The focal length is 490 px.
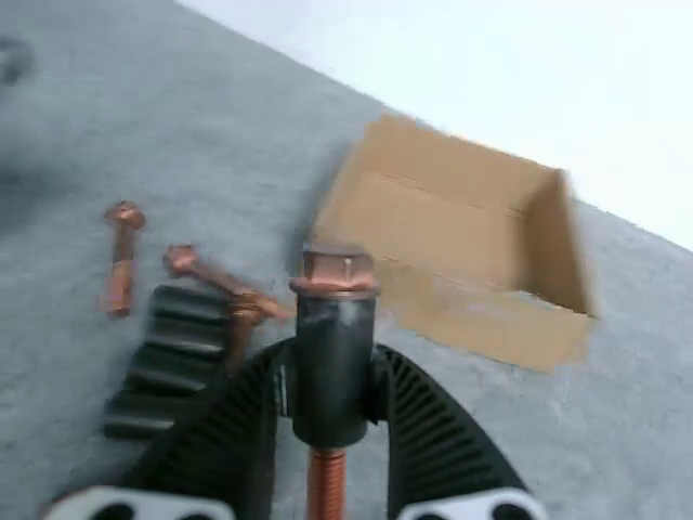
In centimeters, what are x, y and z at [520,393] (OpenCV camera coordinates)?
(9.0, 7.5, 27.5)

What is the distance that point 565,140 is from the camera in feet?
1.385

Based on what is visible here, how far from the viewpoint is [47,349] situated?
228 millimetres

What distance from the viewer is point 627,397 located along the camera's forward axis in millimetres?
292

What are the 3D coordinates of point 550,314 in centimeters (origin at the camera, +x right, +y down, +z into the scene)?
(9.9, 2.8, 25.3)

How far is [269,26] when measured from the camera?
0.496m

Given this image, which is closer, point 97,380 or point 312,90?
point 97,380

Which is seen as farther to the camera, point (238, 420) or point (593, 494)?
point (593, 494)

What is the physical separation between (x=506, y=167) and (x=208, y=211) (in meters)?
0.216

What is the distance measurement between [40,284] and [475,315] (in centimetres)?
22.8

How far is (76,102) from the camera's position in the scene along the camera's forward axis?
14.85 inches

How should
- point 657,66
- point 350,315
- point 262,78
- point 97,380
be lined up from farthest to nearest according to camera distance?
point 262,78, point 657,66, point 97,380, point 350,315

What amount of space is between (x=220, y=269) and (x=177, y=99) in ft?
0.666

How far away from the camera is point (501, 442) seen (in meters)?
0.249

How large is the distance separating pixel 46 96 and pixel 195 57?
0.494ft

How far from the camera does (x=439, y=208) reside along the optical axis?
0.388 metres

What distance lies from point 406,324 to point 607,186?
26.0cm

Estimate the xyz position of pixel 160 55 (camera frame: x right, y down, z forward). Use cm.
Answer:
(-18.9, -19.5, 46.6)

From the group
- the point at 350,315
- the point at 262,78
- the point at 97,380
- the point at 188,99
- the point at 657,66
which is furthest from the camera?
the point at 262,78

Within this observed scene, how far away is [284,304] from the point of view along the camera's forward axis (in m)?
0.276

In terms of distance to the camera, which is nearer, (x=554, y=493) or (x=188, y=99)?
(x=554, y=493)

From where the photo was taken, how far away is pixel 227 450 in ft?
0.287

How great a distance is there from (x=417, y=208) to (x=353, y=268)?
0.268 meters
